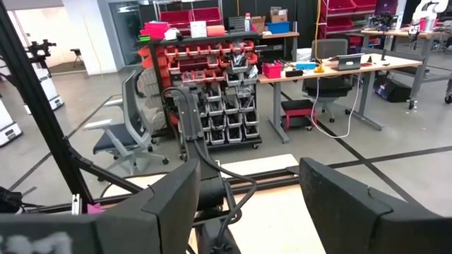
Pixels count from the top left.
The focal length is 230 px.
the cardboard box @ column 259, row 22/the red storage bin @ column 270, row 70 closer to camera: the red storage bin
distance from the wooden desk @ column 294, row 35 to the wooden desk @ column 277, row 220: 192.4 in
